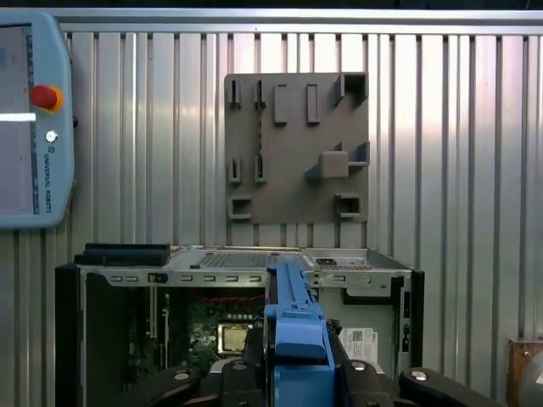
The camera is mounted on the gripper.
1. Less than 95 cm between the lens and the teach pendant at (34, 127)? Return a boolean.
True
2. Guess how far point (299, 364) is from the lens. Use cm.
12.1 cm
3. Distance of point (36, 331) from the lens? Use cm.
49.6 cm
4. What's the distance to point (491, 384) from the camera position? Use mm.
500 mm
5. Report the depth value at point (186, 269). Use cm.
32.9 cm
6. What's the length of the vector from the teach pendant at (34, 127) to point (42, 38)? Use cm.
12.0 cm
